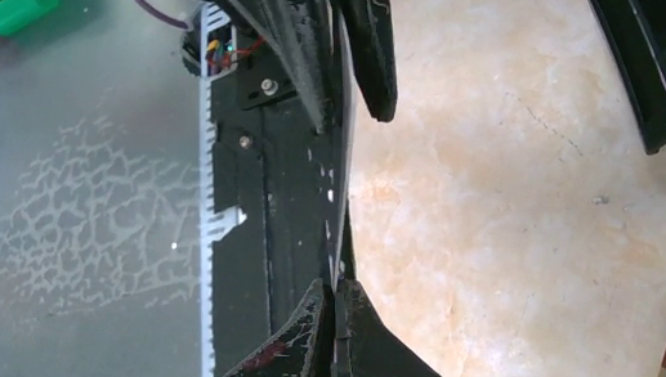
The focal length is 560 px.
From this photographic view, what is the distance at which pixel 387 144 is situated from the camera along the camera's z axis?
1.345ft

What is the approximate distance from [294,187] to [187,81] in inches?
7.03

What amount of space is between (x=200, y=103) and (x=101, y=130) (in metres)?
0.13

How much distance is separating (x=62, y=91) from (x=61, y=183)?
11.8 centimetres

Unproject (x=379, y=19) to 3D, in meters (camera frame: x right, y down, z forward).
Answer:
(0.010, -0.037, 0.125)

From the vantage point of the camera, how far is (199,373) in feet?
1.38

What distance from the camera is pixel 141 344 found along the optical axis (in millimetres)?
458

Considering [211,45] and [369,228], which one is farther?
[211,45]

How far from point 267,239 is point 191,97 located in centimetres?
17.7

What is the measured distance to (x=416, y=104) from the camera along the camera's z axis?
40.8 centimetres

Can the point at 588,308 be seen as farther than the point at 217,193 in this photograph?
No

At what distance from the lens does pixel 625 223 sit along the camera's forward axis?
12.29 inches

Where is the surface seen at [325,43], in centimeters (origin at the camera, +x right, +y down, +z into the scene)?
(-0.2, -3.1, 12.1)

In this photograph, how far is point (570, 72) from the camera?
0.36 meters

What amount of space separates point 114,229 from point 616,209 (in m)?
0.42

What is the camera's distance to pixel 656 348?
28.5cm

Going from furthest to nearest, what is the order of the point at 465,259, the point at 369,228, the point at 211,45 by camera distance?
the point at 211,45 > the point at 369,228 > the point at 465,259

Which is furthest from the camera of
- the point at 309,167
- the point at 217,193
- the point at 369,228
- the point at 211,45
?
the point at 211,45

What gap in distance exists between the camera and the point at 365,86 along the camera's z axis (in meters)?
0.13

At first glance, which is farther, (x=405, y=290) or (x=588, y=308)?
(x=405, y=290)

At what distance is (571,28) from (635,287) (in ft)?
0.57

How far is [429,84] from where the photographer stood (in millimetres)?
408

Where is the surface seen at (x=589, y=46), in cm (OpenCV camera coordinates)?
(16.5, -9.1, 35.6)
